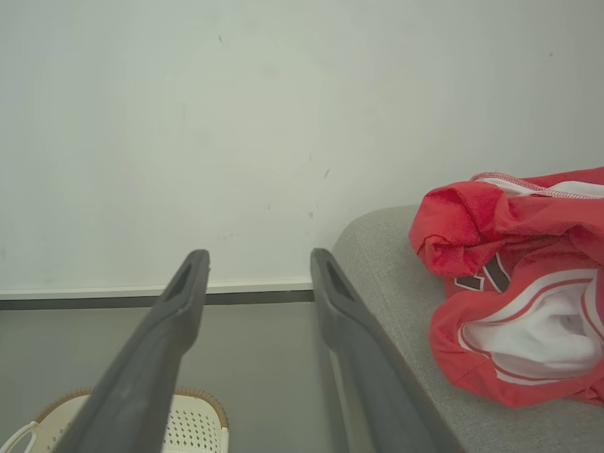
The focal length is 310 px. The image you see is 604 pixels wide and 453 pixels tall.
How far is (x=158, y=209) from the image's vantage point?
628 mm

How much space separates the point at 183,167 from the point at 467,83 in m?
0.53

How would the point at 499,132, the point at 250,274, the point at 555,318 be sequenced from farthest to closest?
the point at 250,274, the point at 499,132, the point at 555,318

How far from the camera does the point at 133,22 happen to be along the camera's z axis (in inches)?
18.66

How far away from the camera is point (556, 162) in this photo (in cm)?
62.0

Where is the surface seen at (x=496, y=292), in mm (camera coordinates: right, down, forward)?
(152, 52, 247)

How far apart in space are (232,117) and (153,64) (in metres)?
0.15

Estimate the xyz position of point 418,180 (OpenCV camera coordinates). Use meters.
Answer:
(0.226, -0.089, 0.629)

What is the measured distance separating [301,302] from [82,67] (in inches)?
25.94

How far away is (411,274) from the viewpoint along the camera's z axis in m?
0.36

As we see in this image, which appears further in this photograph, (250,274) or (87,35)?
(250,274)

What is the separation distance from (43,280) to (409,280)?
33.85 inches

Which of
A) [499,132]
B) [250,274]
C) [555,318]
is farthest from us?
[250,274]

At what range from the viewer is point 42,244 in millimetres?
651

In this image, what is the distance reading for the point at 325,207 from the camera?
25.53 inches

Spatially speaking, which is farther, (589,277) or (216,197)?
(216,197)

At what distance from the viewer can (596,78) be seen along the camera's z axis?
0.55 metres

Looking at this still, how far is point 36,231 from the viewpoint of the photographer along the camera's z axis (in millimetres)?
633

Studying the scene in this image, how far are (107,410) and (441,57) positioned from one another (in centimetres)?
62.3

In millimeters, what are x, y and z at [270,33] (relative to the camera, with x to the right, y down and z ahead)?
(-50, -305, 497)

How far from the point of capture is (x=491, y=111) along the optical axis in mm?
571

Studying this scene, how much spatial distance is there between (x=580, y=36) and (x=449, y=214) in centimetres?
47.3

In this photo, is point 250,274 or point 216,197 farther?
point 250,274
